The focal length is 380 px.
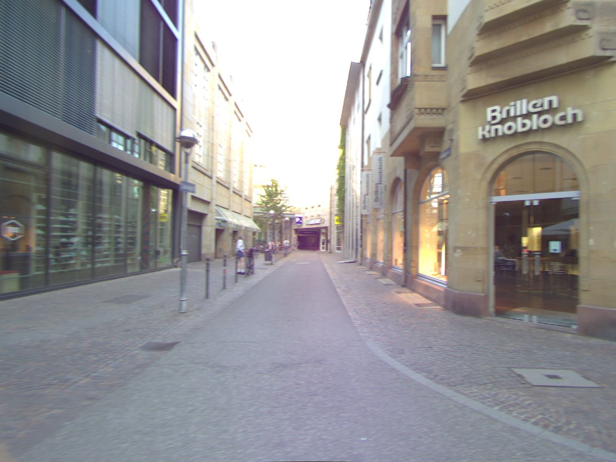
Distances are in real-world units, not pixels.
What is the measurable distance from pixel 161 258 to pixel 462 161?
15.3 m

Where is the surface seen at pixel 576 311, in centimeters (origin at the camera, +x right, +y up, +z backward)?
(439, -127, -614)

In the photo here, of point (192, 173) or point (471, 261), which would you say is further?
point (192, 173)

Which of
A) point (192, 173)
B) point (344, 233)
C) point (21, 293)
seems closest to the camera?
point (21, 293)

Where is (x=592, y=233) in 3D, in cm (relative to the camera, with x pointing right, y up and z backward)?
(457, -3, -603)

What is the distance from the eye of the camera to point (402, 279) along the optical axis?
1195 centimetres

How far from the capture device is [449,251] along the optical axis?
8.02m

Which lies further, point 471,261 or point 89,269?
point 89,269

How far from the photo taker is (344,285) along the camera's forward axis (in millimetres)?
12108

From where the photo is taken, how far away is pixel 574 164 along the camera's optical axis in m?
6.24

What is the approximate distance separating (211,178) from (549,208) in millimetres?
20159

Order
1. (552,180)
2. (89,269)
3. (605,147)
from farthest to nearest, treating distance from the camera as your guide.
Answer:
(89,269) → (552,180) → (605,147)

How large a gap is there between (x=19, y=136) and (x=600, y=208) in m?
12.2

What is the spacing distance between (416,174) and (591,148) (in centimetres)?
505

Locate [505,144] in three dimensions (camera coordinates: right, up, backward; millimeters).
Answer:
(3661, 1541, -6995)

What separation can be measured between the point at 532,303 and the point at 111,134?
48.5 feet

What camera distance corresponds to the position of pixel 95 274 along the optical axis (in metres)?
12.3

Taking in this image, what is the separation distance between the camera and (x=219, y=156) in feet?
96.3

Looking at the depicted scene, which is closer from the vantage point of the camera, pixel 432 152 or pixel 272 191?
pixel 432 152

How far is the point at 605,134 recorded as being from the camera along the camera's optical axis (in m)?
5.94

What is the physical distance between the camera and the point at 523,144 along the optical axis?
6822mm

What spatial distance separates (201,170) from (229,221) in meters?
8.08

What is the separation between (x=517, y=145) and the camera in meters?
6.90
